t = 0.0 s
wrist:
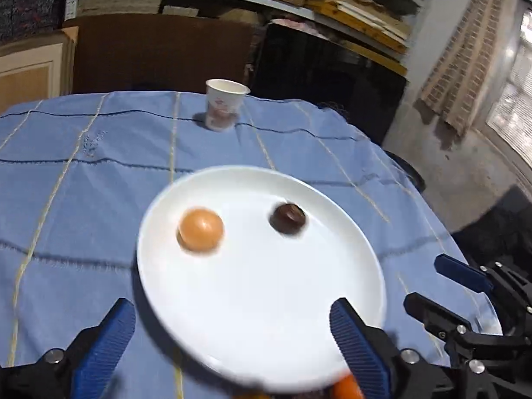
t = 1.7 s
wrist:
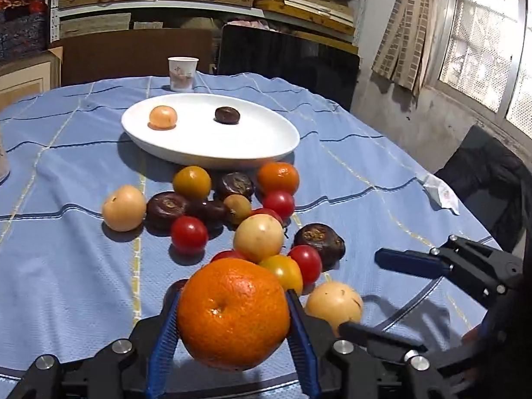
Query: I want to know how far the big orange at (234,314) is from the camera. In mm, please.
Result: Approx. 91 millimeters.
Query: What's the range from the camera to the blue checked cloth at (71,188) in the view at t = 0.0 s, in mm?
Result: Approx. 292 millimeters.
